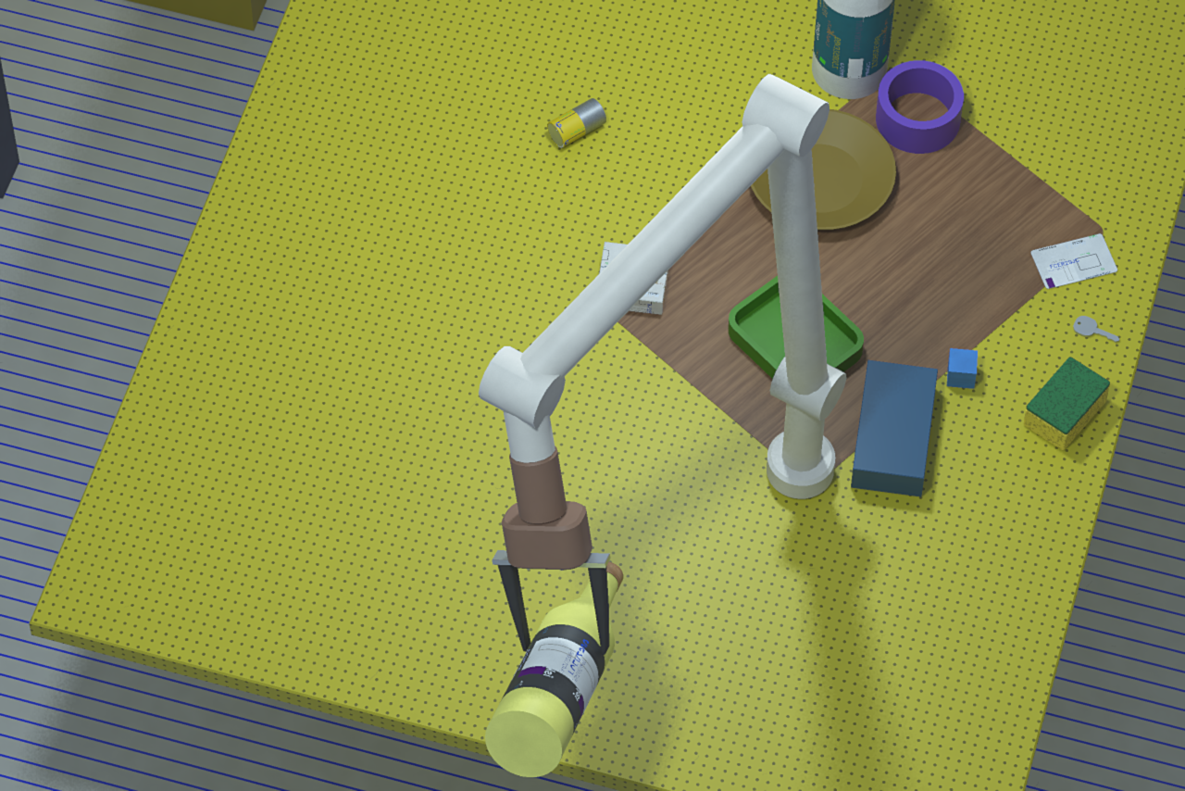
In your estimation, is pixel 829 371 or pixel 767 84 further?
pixel 829 371

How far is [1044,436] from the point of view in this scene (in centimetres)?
460.3

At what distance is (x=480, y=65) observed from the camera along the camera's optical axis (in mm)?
4879

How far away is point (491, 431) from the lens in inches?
181.45

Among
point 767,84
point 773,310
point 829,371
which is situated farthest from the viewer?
point 773,310

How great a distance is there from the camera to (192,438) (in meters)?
4.601

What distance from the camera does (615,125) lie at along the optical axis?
15.858 ft

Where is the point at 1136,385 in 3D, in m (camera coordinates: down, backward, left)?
(-0.013, -5.450, -0.709)

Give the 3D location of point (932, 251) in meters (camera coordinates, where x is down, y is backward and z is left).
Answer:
(-0.163, -4.741, -0.386)

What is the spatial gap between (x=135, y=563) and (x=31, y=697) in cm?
73.2

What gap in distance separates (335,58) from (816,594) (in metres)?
0.897

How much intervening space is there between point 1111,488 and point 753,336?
0.866 m

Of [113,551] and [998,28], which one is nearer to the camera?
[113,551]

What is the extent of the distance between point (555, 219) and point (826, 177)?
1.036 feet

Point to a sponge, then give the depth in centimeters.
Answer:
[1066,403], 458.7 centimeters

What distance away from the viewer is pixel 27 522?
5.326m

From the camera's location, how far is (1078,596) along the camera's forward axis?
528.0 centimetres

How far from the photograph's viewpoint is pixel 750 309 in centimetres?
468.7
